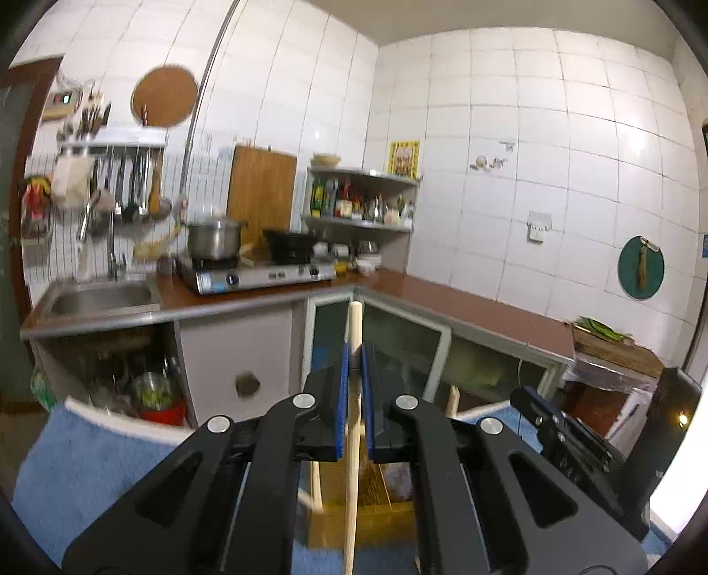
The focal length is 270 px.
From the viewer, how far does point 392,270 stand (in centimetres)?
194.9

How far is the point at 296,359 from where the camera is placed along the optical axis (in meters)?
1.305

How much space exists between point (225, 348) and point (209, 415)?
1.135 ft

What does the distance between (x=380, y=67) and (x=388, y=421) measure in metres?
2.570

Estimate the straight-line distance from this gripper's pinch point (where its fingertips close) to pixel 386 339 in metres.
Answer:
1.278

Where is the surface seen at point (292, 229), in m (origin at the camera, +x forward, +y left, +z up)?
(1.736, 0.401, 0.342)

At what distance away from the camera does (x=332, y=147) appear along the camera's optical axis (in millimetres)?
1794

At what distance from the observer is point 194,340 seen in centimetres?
88.8

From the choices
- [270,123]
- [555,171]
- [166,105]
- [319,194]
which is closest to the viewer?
[166,105]

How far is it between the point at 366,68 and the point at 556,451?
2.519 m

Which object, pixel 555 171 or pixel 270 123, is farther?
pixel 270 123

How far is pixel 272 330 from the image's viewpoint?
118.6 centimetres

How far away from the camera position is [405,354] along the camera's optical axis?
1.303 meters

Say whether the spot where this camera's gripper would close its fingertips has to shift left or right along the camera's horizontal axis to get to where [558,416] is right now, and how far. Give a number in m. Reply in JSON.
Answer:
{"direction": "right", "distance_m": 0.165}

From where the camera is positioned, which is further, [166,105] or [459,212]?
[459,212]

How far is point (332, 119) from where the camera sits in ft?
5.630

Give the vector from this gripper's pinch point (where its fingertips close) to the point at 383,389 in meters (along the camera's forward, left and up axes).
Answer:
(-0.044, -0.010, -0.001)

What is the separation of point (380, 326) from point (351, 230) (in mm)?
864

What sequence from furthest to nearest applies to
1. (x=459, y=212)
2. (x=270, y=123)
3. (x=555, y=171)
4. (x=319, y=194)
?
(x=319, y=194), (x=459, y=212), (x=270, y=123), (x=555, y=171)

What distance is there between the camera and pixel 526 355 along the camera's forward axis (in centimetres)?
87.4

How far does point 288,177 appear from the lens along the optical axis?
62.31 inches

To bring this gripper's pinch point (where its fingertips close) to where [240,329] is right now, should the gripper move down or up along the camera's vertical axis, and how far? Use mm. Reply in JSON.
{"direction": "down", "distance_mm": 159}

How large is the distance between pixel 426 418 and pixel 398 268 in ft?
6.155

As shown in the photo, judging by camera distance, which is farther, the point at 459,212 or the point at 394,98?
the point at 394,98

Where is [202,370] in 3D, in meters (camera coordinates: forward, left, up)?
(0.934, 0.607, -0.355)

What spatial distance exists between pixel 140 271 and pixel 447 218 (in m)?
1.794

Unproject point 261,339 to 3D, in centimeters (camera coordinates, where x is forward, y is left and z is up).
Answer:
(114.9, 41.0, -25.2)
